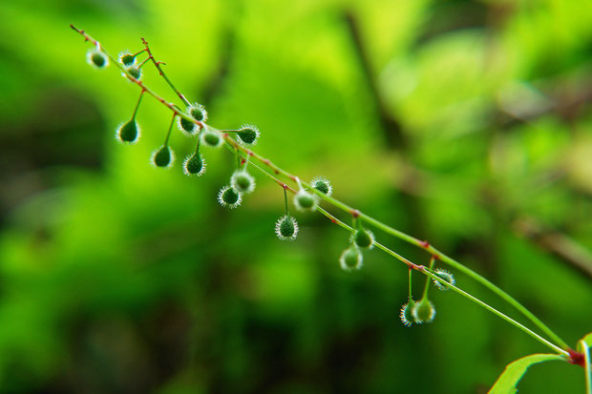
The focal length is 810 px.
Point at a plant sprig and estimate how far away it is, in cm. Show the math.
Position in the image: (338, 204)
Edges: (71, 25), (571, 353)
Size in pixels = sqrt((571 - 71)^2 + (353 - 25)^2) = 598 px
Actual size ≈ 10.1 cm
Depth = focal length * actual size / size in pixels = 810 * 10.1 / 598 = 13.7 cm
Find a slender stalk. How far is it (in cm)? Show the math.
Position in the image: (353, 212)
Edges: (71, 25), (563, 345)
Size in pixels = sqrt((563 - 71)^2 + (345 - 25)^2) = 587 px
Actual size ≈ 9.7 cm
Depth = focal length * actual size / size in pixels = 810 * 9.7 / 587 = 13.4 cm
